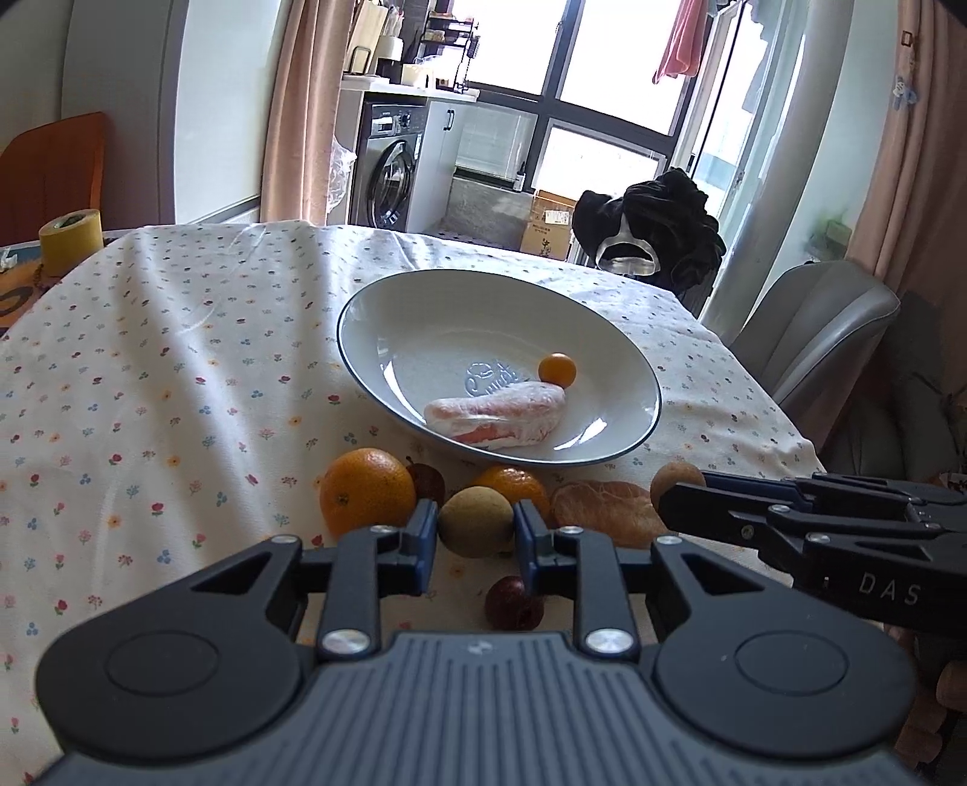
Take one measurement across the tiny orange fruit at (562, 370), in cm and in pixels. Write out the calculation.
True span ≈ 2.6 cm
Edge pixels: (539, 363), (576, 375)
Span in the image = √((576 − 539)² + (375 − 363)²) = 39 px
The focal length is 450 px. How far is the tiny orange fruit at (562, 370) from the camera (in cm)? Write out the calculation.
Distance = focal length × true span ÷ span in the image = 450 × 2.6 ÷ 39 = 30.0 cm
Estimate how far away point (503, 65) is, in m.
2.197
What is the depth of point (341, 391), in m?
0.251
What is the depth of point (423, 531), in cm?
11.3
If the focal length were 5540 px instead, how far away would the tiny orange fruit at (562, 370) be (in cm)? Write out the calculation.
Distance = focal length × true span ÷ span in the image = 5540 × 2.6 ÷ 39 = 369.3 cm
